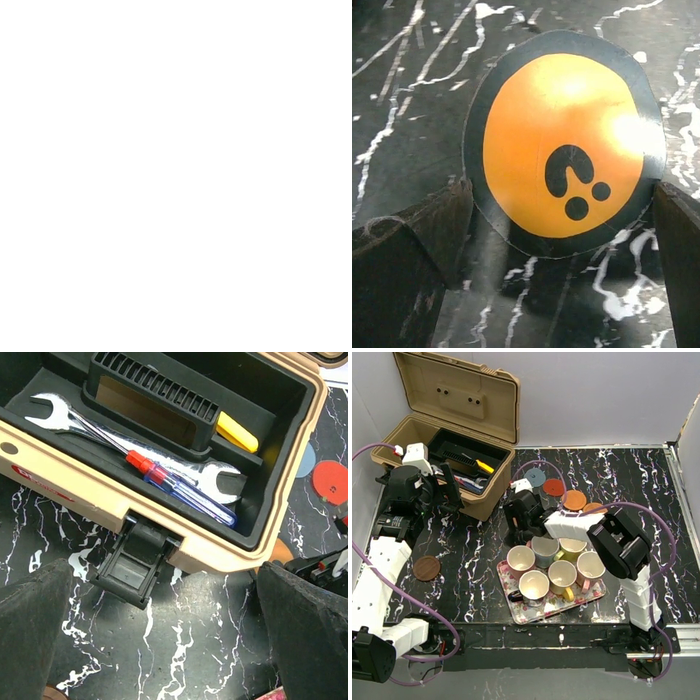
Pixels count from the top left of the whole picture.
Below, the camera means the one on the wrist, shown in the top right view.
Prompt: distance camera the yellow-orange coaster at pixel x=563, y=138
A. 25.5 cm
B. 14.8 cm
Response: B

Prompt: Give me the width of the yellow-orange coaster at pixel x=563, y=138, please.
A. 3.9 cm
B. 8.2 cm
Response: B

